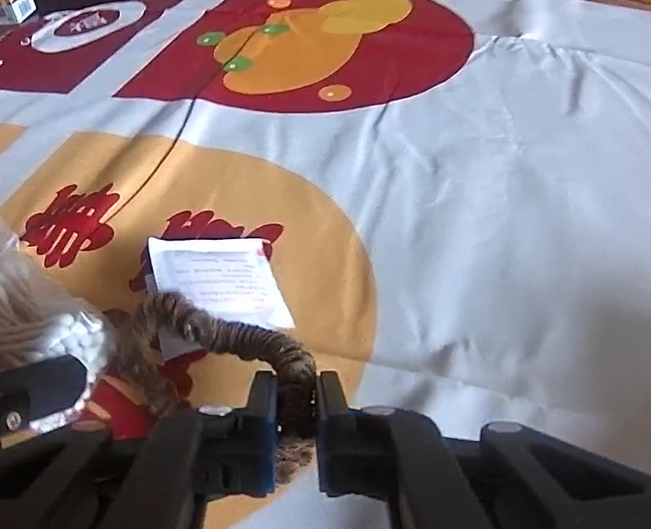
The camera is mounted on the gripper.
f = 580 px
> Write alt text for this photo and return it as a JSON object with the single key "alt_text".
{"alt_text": "A black robotic gripper holds a brown, fuzzy, rope-like item above a white cloth with red and orange printed designs."}
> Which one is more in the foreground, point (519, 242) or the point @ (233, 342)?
the point @ (233, 342)
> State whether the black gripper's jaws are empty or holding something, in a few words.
holding something
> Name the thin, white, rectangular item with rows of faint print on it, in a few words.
a printed slip of paper
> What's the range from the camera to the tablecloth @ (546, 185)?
about 10.6 inches
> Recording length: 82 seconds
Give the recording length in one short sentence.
The recording is 82 seconds long.
